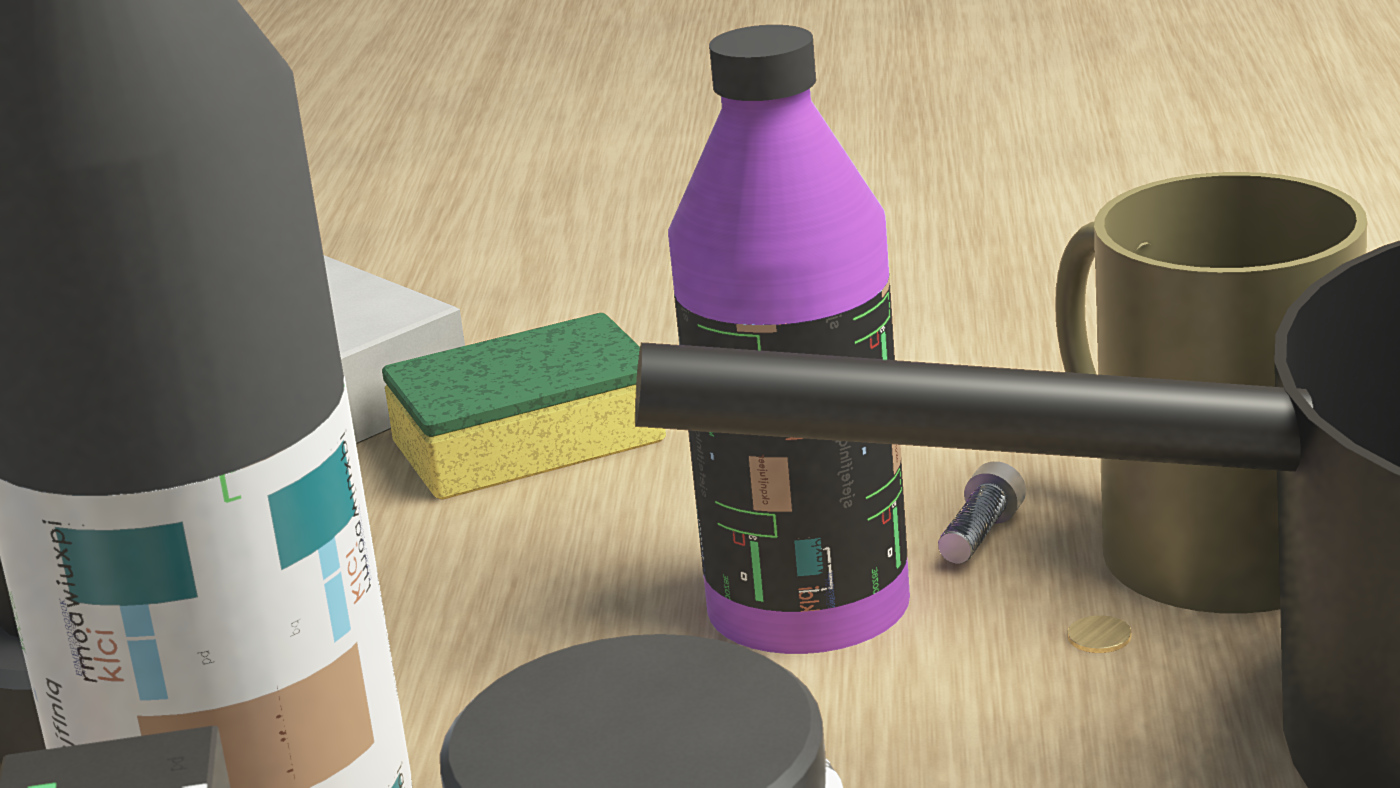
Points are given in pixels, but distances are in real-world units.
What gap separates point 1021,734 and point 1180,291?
136 millimetres

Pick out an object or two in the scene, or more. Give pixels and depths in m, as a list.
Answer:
- bolt [982,509]: 0.821 m
- coin [1099,634]: 0.767 m

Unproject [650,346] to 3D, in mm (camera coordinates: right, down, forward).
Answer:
(-12, -12, 638)

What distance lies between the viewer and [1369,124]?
1144mm

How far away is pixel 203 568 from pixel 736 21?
0.843 m

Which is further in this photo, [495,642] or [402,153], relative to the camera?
[402,153]

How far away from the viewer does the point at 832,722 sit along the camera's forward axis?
74.0 centimetres

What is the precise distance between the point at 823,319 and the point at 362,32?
0.748 m

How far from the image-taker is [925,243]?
106.5 centimetres

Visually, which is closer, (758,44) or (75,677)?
(75,677)

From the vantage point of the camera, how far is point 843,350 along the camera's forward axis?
73.7 centimetres

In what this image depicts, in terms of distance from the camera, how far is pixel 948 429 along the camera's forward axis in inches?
25.18

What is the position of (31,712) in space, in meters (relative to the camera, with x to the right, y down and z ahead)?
(-0.196, 0.093, 0.742)

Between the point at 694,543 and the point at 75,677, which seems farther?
the point at 694,543

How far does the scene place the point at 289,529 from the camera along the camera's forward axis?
23.10 inches

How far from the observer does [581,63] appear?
133.2 cm

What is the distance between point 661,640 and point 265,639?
13.1 centimetres

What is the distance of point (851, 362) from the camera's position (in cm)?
64.1
